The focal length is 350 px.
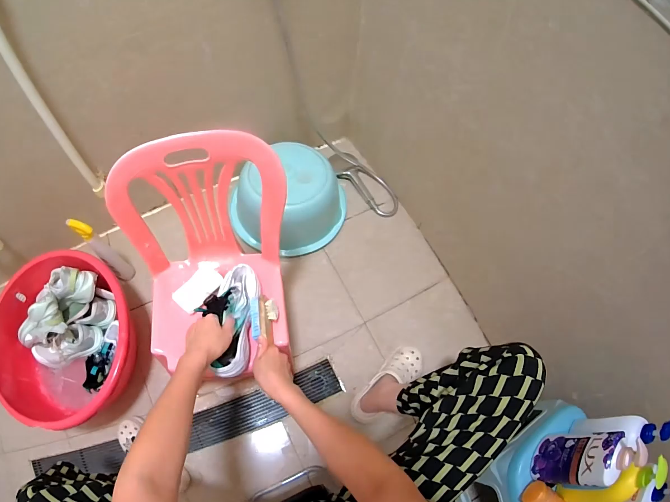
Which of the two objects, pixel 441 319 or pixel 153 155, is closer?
pixel 153 155

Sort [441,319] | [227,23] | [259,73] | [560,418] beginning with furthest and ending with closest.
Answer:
[441,319] > [259,73] > [227,23] > [560,418]

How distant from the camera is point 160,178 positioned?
0.506 meters

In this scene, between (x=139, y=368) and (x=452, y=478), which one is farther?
(x=139, y=368)

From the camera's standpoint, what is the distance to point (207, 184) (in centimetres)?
54.7

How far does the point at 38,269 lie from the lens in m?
0.731

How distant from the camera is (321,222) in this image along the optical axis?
1.004 m

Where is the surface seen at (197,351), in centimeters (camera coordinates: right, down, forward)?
(-20.8, 15.7, 48.6)

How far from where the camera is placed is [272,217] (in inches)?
24.57

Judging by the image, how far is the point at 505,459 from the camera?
557 mm

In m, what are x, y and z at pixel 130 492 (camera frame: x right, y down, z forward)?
(-0.197, 0.257, 0.246)

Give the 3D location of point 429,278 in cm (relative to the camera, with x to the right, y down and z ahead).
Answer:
(29.7, 8.3, 105.2)

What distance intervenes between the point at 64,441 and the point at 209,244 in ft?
2.537

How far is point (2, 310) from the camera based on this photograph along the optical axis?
68.2 centimetres

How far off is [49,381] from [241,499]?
68.2 cm

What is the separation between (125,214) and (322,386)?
0.654m

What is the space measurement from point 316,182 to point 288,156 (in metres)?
0.116

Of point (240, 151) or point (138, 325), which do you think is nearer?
point (240, 151)

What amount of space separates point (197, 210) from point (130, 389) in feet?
1.922

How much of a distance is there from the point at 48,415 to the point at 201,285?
2.311 feet

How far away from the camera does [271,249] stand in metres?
0.683

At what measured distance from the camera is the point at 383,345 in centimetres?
93.7

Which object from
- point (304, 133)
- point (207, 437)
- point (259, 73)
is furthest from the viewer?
point (304, 133)
